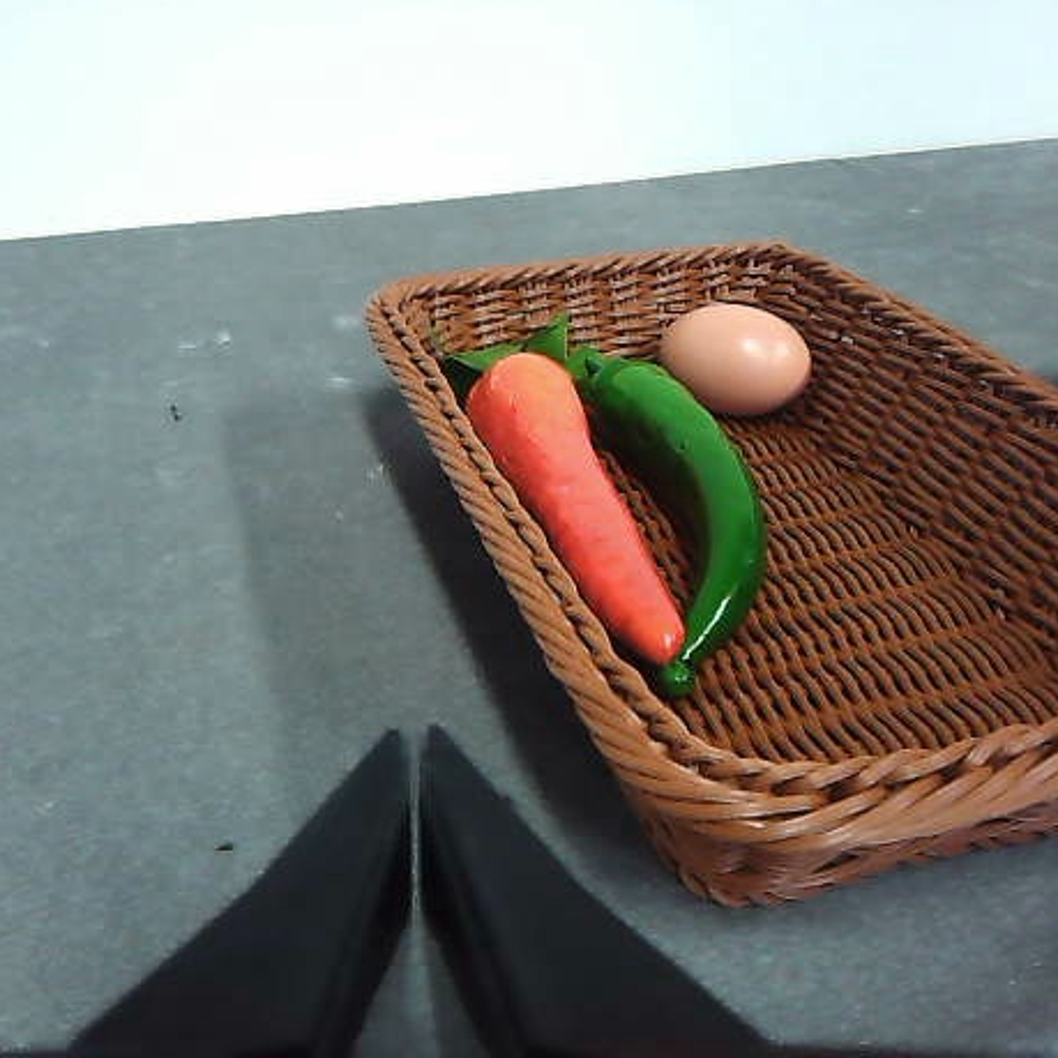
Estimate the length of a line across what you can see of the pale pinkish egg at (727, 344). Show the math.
Actual size ≈ 5.3 cm
Edges: (694, 311), (786, 404)
Apparent size = sqrt((786 - 694)^2 + (404 - 311)^2) = 131 px
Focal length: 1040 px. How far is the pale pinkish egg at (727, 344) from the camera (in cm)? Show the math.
Depth = focal length * actual size / apparent size = 1040 * 5.3 / 131 = 42.1 cm
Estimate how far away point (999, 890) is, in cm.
25.1
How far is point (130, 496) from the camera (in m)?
0.415
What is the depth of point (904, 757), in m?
0.198
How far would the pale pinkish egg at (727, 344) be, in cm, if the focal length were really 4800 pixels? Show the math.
Depth = focal length * actual size / apparent size = 4800 * 5.3 / 131 = 194.2 cm
